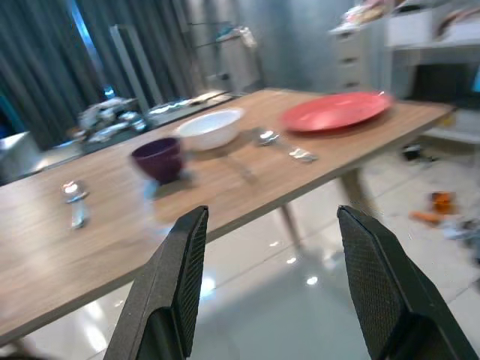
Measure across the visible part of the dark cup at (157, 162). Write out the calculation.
Real size: about 7.3 cm
Endpoints: (141, 169), (182, 154)
Size in the image = sqrt((182 - 141)^2 + (169 - 154)^2) = 44 px
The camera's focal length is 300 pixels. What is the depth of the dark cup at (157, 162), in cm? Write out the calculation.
Depth = focal length * real size / size in the image = 300 * 7.3 / 44 = 49.8 cm
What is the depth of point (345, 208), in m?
0.106
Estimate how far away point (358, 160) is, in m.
0.430
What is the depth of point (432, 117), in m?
0.475
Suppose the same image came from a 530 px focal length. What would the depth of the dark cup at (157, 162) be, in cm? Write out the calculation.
Depth = focal length * real size / size in the image = 530 * 7.3 / 44 = 87.9 cm
